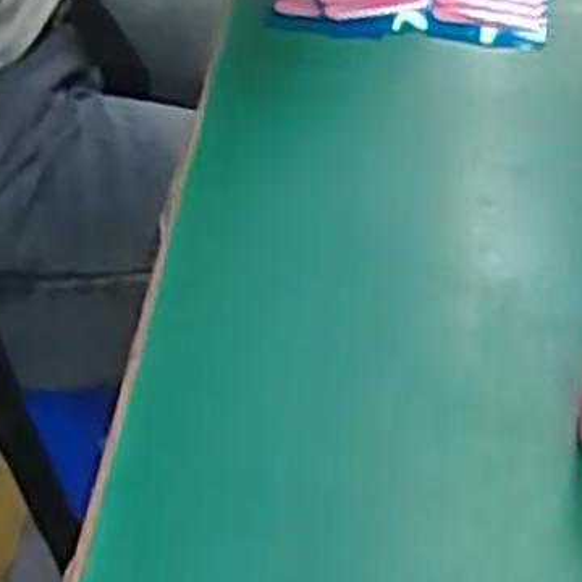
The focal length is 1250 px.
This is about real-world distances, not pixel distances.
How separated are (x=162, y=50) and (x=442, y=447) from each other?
0.513 metres

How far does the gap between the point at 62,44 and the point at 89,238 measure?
0.443 feet

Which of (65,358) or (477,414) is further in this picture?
(65,358)

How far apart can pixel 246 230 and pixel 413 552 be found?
193mm

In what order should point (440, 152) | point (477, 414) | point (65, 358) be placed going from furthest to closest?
1. point (65, 358)
2. point (440, 152)
3. point (477, 414)

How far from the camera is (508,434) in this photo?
410mm

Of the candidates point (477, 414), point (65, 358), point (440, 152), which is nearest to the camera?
point (477, 414)

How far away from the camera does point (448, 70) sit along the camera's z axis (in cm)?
57.2

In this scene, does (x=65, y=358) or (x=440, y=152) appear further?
(x=65, y=358)

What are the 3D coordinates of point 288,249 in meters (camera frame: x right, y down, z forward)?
(-0.001, -0.016, 0.512)

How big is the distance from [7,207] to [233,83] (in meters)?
0.238

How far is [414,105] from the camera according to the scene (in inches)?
22.00

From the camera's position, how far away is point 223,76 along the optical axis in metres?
0.580

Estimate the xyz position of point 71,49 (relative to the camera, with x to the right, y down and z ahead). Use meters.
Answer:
(-0.140, -0.156, 0.842)

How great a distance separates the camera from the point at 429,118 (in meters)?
0.552

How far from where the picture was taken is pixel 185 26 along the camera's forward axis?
2.801 ft

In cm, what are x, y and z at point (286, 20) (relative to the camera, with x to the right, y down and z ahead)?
(-0.1, -12.5, 59.2)

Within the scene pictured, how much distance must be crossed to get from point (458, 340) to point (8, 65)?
45.8 centimetres

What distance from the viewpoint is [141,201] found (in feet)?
2.603

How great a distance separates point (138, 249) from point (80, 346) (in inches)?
2.96

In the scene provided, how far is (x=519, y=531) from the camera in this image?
380mm

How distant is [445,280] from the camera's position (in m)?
0.469
